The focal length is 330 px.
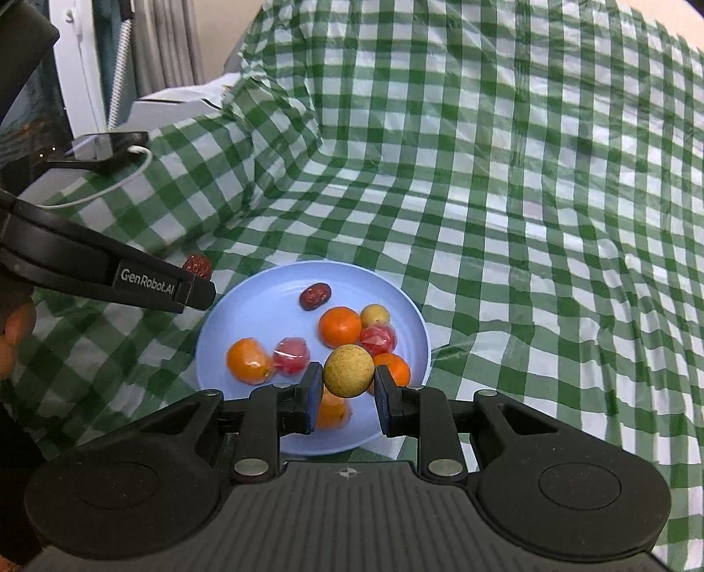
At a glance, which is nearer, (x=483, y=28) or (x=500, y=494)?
(x=500, y=494)

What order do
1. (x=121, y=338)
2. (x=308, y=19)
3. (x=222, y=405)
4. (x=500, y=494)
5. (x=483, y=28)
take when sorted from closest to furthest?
(x=500, y=494) → (x=222, y=405) → (x=121, y=338) → (x=483, y=28) → (x=308, y=19)

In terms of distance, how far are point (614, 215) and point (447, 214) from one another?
301mm

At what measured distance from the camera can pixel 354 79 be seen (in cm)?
48.0

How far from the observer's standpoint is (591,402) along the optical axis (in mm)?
229

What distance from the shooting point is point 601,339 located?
0.912ft

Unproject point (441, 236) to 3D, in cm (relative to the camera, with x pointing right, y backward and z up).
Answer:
(11.6, -40.4, 7.4)

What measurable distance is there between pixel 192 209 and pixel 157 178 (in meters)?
0.06

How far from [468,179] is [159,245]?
0.44 meters

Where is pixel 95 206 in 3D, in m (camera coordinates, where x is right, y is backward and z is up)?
(-0.253, -0.246, 0.088)

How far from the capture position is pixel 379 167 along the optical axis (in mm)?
520

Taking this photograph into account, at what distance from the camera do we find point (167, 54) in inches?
24.53

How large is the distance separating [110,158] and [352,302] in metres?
0.30

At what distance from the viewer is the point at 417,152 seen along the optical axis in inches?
19.46

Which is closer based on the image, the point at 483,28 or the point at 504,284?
the point at 504,284

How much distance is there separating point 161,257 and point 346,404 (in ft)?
0.80

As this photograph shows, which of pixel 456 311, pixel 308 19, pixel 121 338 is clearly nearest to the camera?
pixel 121 338

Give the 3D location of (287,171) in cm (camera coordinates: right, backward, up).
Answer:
(-9.9, -49.3, 19.6)

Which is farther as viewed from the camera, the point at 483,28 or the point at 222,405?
the point at 483,28

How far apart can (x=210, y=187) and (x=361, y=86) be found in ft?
1.04

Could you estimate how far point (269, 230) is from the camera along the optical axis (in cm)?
40.8

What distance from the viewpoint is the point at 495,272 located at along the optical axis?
35.7 centimetres

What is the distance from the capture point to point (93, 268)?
71mm
